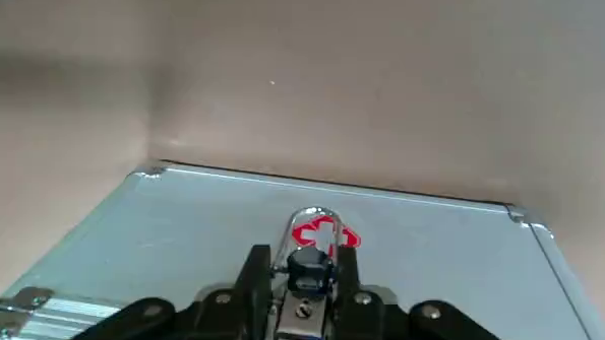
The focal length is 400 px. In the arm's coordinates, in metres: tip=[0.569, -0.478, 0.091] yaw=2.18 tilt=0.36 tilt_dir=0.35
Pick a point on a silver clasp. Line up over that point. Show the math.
Silver clasp: pixel (304, 321)
Going straight down, the gripper lands at: (305, 267)
Error right in the image ≈ 0.004 m
Error up in the image ≈ 0.000 m
Image right, in the arm's axes = (cos(yaw), sin(yaw)) = (cos(2.18), sin(2.18)) = (-0.572, 0.820)
Image up, in the arm's axes = (-sin(yaw), cos(yaw)) = (-0.820, -0.572)
Move = error right · image right + error up · image up = 0.004 · (-0.572, 0.820) + 0.000 · (-0.820, -0.572) = (-0.002, 0.003) m
Goal = tip + move = (0.569, -0.478) + (-0.002, 0.003) = (0.567, -0.475) m
Length of the move = √((-0.002)² + 0.003²) = 0.004 m
Lined up to begin with (within 0.02 m)? 0.004 < 0.02, so yes
